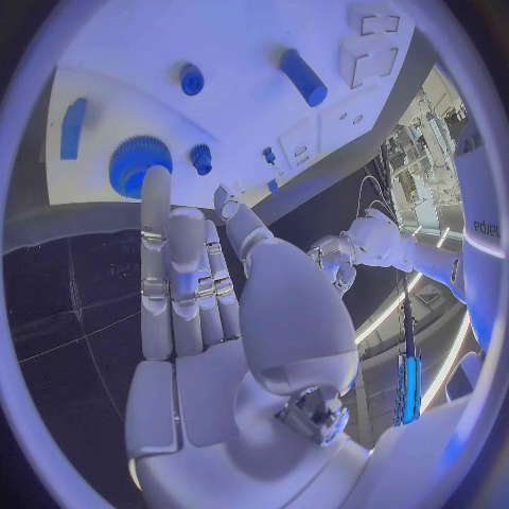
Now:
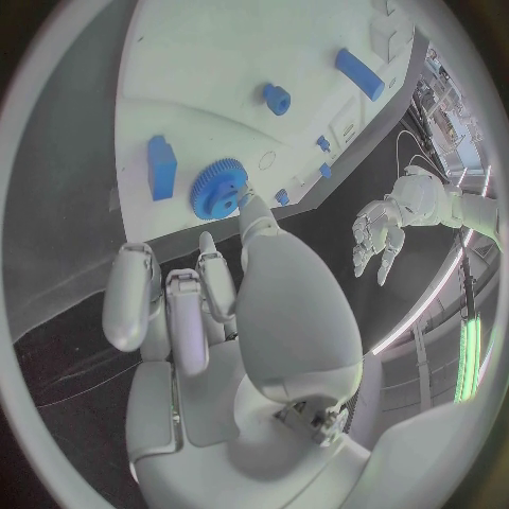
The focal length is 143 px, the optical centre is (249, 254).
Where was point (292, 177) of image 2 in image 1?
[232, 181]
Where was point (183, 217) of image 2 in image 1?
[103, 188]
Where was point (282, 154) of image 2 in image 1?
[218, 151]
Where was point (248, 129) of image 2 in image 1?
[174, 111]
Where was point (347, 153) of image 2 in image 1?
[300, 178]
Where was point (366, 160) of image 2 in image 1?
[322, 194]
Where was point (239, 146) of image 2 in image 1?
[163, 127]
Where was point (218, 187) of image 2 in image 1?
[134, 163]
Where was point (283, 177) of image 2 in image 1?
[221, 177]
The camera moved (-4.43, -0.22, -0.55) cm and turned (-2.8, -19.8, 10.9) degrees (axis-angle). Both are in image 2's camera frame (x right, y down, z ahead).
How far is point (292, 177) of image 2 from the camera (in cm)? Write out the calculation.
In image 1: (232, 181)
Lens distortion: too large to triangulate
Estimated depth ≈ 23.4 cm
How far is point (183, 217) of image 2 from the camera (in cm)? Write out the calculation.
In image 1: (103, 188)
Lens distortion: too large to triangulate
Estimated depth ≈ 14.8 cm
